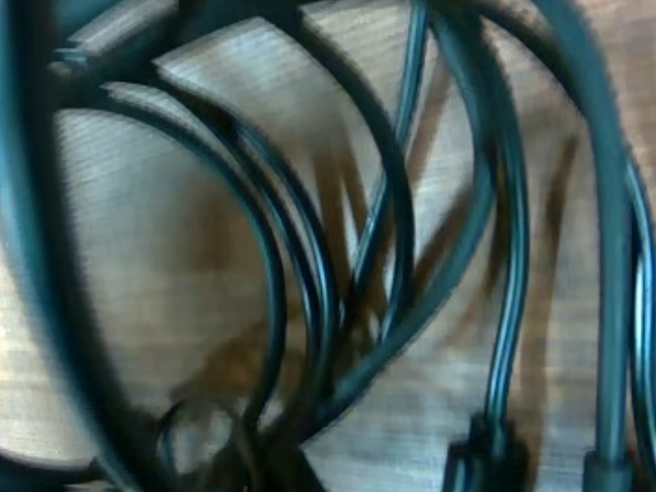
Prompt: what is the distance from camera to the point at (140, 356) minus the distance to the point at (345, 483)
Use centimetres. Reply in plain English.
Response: 3.5 cm, approximately.

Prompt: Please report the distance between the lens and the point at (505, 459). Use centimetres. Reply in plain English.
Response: Around 10.4 cm.

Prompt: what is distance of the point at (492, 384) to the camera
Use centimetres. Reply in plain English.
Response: Approximately 10.7 cm.

